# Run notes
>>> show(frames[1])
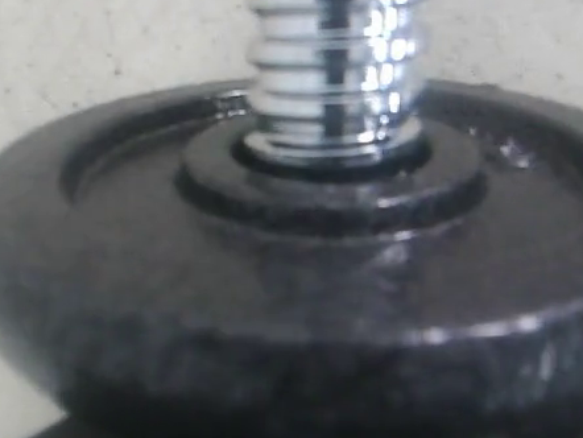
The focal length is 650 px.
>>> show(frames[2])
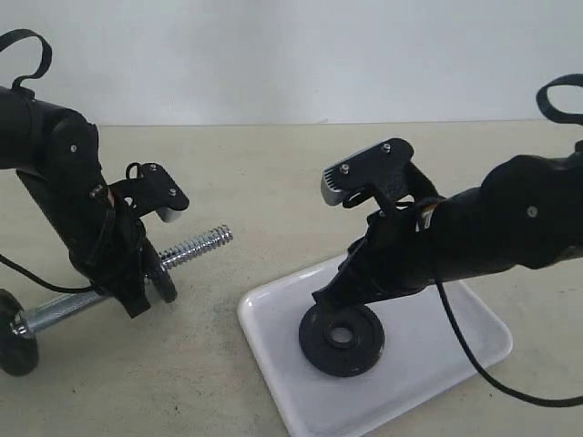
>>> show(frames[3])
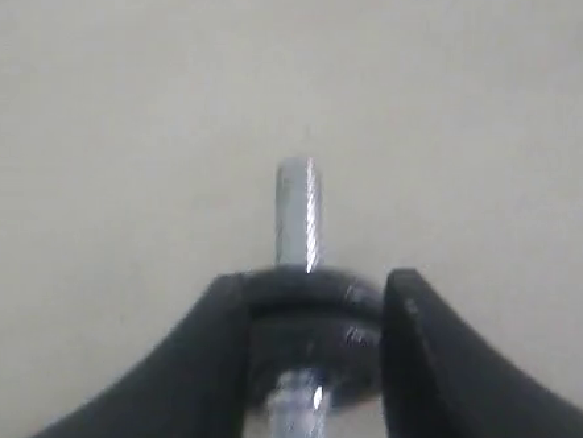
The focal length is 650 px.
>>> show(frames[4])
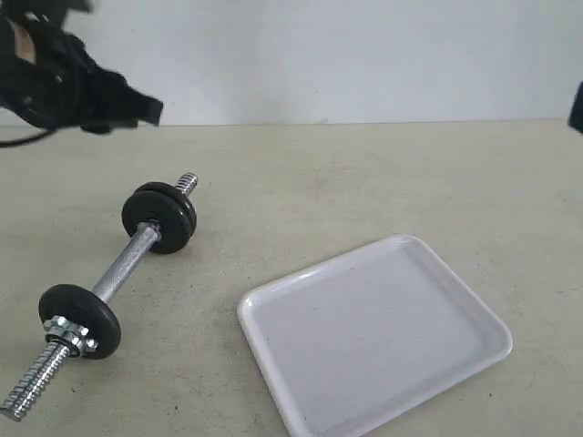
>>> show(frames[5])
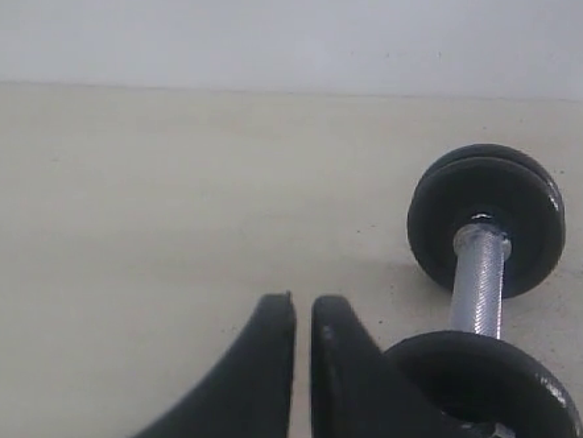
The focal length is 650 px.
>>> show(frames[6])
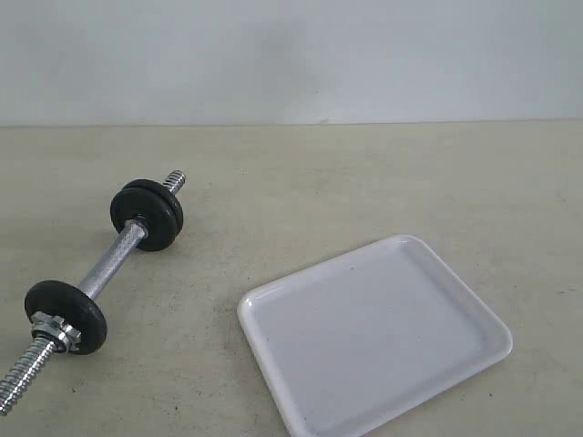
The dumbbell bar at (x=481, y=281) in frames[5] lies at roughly 0.33 meters from the camera.
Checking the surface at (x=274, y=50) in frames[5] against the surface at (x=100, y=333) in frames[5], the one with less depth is the surface at (x=100, y=333) in frames[5].
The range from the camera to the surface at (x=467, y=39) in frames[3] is 0.41 meters.
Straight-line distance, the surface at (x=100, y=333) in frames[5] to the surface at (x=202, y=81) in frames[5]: 0.36 meters.
